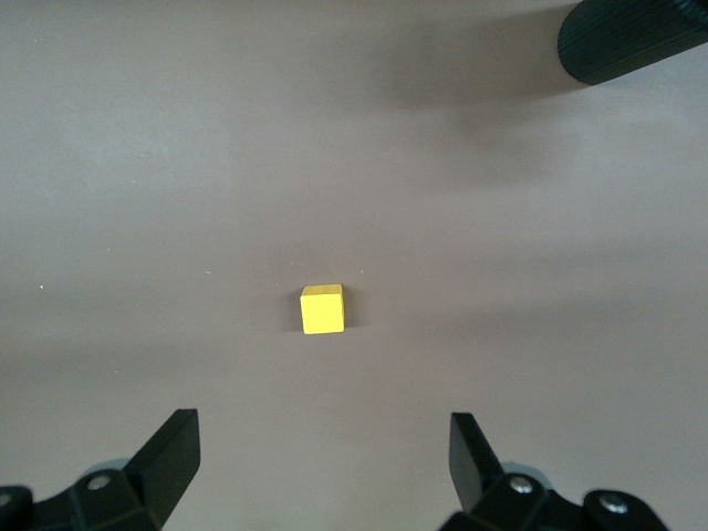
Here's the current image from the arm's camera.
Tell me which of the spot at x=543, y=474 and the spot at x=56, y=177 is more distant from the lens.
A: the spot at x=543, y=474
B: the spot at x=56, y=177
A
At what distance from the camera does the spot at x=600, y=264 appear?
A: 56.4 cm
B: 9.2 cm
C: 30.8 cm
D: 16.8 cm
A
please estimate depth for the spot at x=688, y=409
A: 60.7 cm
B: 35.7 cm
A
